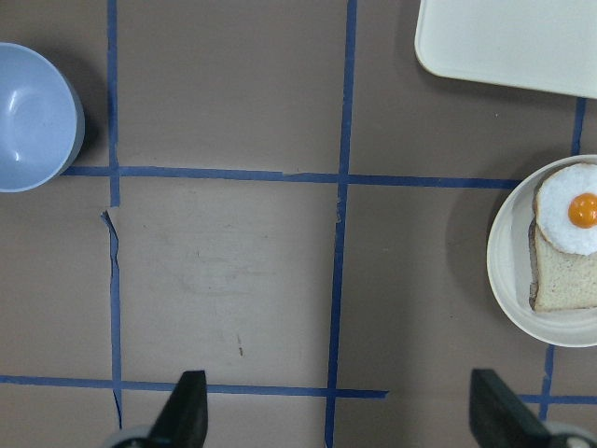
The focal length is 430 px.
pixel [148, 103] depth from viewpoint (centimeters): 44.7
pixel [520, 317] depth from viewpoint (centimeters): 45.5
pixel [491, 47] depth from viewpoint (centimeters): 43.8
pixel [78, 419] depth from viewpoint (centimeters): 49.0
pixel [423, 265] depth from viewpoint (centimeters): 46.8
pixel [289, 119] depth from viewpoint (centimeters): 44.9
